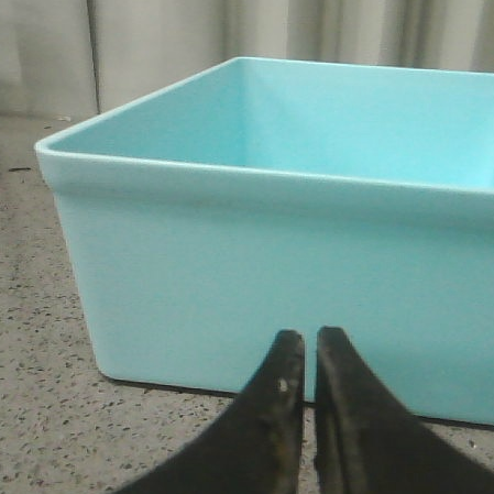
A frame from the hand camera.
pointing at the large matte turquoise-blue rectangular box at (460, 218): required horizontal and vertical move
A. 51mm right; 16mm up
B. 51mm left; 16mm up
A
In the approach direction, what's the distance between the fingertips and the large matte turquoise-blue rectangular box?
A. 136mm
B. 511mm
C. 70mm
D. 264mm
C
